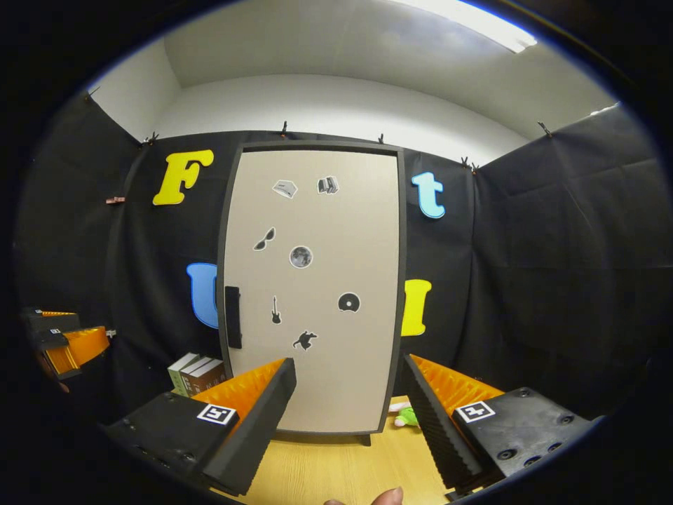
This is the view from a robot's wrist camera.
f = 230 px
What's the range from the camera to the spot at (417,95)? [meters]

1.138 m

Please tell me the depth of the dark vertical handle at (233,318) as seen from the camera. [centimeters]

41.5 cm

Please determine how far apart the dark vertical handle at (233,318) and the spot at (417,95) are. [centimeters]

176.7 cm

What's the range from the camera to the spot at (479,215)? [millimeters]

957 mm

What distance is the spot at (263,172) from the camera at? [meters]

0.464 m

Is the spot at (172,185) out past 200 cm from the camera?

no

